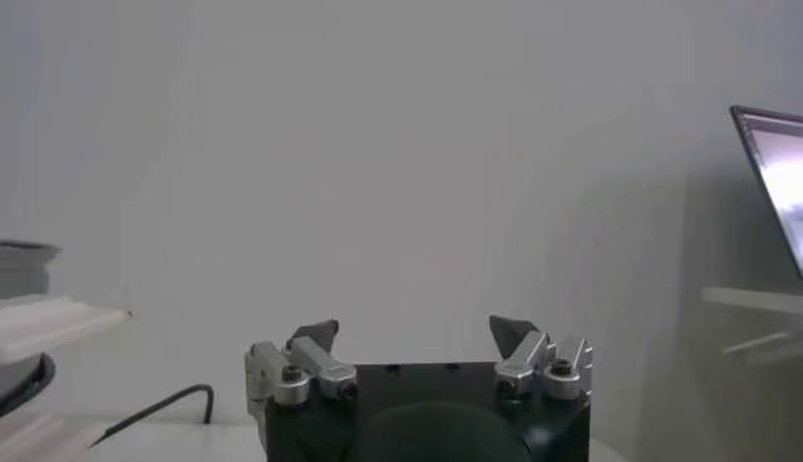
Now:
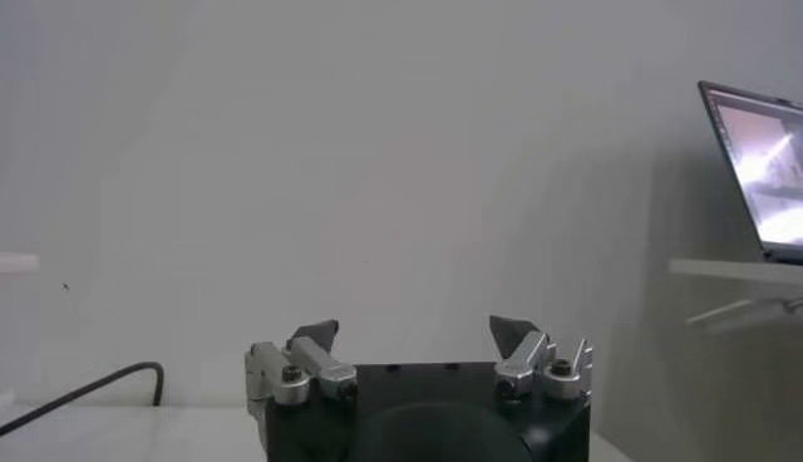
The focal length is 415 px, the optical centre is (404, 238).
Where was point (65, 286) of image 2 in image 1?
[127, 311]
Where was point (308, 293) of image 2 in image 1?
[344, 320]
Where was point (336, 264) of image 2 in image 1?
[371, 292]
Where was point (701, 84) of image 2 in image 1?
[734, 109]
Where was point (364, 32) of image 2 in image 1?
[395, 73]
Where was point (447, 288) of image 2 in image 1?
[477, 315]
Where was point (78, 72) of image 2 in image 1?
[141, 121]
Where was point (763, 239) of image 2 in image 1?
[801, 267]
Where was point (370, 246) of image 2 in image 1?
[403, 275]
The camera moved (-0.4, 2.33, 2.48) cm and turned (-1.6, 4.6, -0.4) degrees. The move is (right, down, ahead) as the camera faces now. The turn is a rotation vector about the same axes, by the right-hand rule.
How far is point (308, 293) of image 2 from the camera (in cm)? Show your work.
In image 1: (344, 320)
Lens distortion: small
Without the rotation = (344, 320) rotated by (1.6, -4.6, 0.4) degrees = (309, 309)
Disparity in y = 309 - 293 = 16 px
Pixels from centre = 309 - 238 = 71 px
Depth = (focal length × move down - pixels from centre × move ahead) / disparity = (415 × 2.33 - 71 × 2.48) / 16 = (966.95 - 176.08) / 16 = 790.87 / 16 = 49.4 cm
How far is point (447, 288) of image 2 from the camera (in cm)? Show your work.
In image 1: (477, 315)
Lens distortion: small
Without the rotation = (477, 315) rotated by (1.6, -4.6, 0.4) degrees = (442, 303)
Disparity in y = 303 - 288 = 15 px
Pixels from centre = 303 - 238 = 65 px
Depth = (focal length × move down - pixels from centre × move ahead) / disparity = (415 × 2.33 - 65 × 2.48) / 15 = (966.95 - 161.2) / 15 = 805.75 / 15 = 53.7 cm
